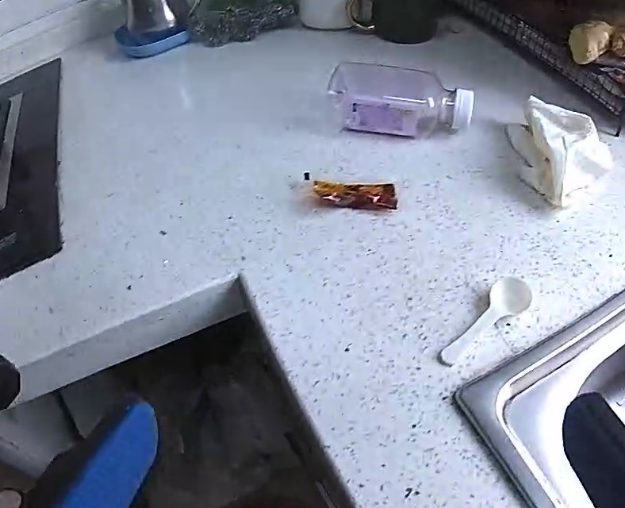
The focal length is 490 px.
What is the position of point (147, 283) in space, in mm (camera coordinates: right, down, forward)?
(-120, 21, 338)

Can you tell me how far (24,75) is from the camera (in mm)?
566

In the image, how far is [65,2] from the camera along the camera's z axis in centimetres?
57.6

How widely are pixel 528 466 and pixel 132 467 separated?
22.3 centimetres

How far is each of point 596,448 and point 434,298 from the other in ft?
0.771

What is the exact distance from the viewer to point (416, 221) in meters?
0.359

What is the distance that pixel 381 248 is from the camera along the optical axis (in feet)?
1.131

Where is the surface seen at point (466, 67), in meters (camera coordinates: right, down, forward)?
(0.172, -0.215, 0.502)

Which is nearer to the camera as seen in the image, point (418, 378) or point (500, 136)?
point (418, 378)

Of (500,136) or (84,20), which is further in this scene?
(84,20)

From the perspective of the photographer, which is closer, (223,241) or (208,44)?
(223,241)

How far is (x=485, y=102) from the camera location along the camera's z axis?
17.90 inches

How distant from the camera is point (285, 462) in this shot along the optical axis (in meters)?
0.828

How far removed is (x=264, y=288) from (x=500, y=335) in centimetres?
16.1

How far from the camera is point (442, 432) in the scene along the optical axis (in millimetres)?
255

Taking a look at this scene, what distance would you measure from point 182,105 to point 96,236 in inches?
7.14

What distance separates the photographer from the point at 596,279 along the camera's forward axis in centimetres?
31.0

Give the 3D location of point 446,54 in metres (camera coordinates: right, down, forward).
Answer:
(0.153, -0.237, 0.520)

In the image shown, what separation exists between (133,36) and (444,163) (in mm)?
436

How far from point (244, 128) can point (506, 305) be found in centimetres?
28.6

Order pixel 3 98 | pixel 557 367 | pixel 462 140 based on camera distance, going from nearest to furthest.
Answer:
pixel 557 367 → pixel 462 140 → pixel 3 98

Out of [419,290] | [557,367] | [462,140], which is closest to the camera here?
[557,367]

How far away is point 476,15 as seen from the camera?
561 mm
